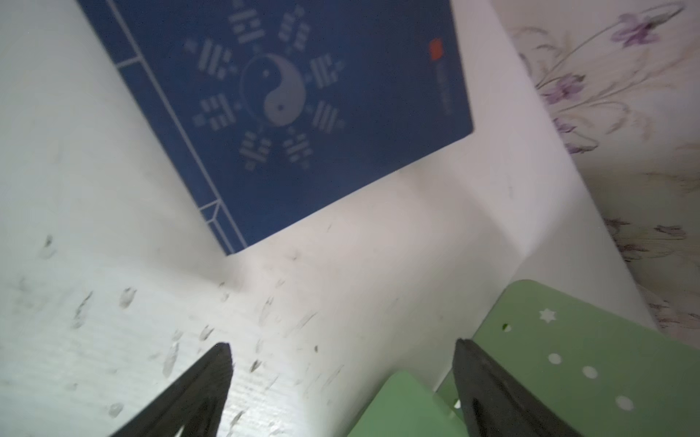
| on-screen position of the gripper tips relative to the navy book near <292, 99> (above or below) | Below |
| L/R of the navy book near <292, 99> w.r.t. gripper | Left |
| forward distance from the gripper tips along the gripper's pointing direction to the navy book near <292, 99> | 5 centimeters |
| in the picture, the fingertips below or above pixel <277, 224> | Below |
